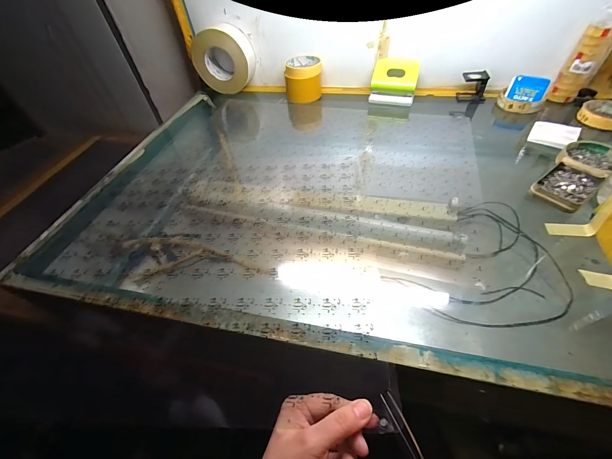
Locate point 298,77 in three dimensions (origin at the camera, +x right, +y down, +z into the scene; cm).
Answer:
(-1.6, -35.1, 61.2)

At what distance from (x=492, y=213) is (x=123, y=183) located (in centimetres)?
74.2

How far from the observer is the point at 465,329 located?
0.44m

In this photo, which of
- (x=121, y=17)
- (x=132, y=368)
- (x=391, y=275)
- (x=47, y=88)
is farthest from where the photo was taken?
(x=47, y=88)

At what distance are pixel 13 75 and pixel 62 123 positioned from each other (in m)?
0.26

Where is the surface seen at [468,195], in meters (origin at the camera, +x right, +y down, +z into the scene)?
(0.248, -0.052, 0.405)

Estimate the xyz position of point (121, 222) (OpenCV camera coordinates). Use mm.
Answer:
(-284, -11, 409)

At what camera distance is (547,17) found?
545 millimetres

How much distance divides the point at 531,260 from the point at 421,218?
320mm

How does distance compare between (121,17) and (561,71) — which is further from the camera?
(121,17)

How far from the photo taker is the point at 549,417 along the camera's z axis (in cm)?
79.0

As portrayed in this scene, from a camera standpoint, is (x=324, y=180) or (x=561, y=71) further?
(x=561, y=71)

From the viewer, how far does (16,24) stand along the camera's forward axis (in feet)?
2.94

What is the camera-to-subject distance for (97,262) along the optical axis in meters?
0.36

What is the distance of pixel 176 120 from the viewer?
64.7 centimetres

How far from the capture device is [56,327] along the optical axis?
681 mm

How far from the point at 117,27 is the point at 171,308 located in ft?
2.87

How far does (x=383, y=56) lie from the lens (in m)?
0.62

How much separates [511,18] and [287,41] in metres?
0.50

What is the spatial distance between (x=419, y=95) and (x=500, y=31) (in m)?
0.20

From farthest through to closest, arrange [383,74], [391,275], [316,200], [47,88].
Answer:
1. [47,88]
2. [383,74]
3. [316,200]
4. [391,275]

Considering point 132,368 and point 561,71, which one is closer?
point 561,71

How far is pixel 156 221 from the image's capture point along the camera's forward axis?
407mm
